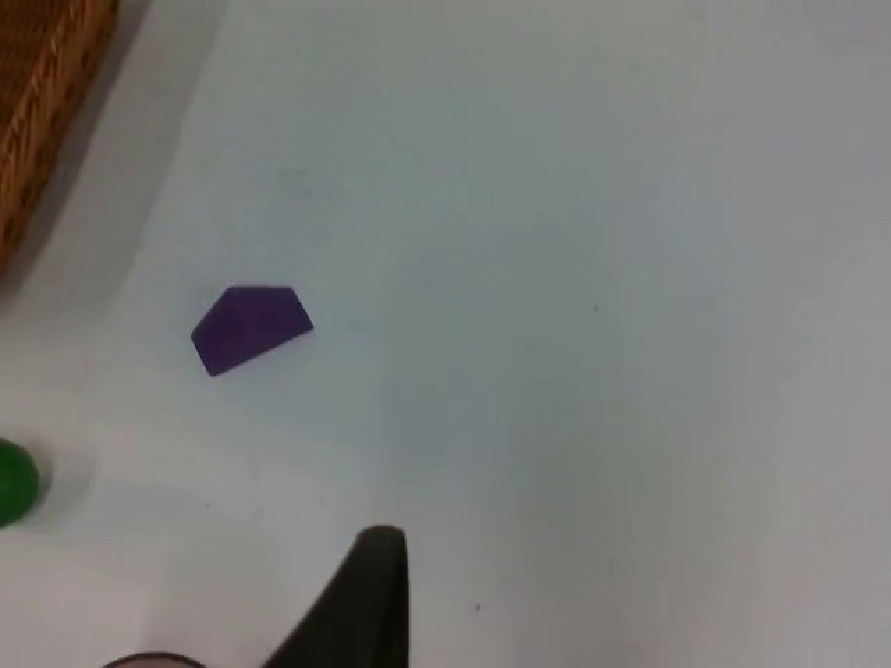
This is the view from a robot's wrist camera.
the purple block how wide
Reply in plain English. About 3.7 centimetres, judging by the image.
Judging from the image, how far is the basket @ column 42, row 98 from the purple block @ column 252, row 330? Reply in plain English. ~16.6 centimetres
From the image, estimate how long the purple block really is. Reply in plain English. Roughly 5.9 centimetres.
